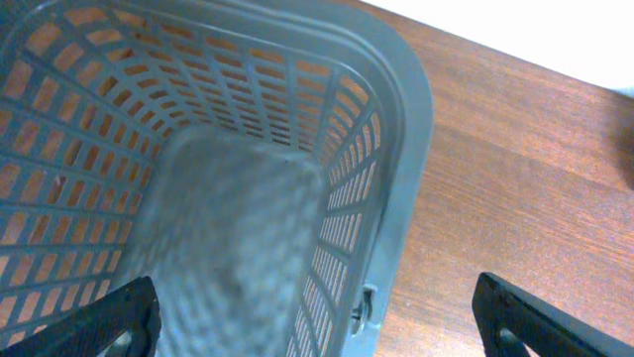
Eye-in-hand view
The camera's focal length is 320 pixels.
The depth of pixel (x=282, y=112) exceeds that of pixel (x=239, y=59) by 3.0 inches.
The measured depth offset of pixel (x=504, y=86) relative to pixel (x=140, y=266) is 3.2 inches.
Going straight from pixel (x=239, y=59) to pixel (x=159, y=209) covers 10.4 inches.
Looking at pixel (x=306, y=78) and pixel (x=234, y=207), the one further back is pixel (x=234, y=207).
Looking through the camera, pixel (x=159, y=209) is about 16.6 inches away.
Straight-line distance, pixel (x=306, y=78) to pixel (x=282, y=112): 3.3 inches.
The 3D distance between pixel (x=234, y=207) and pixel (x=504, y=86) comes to 17.4 inches.
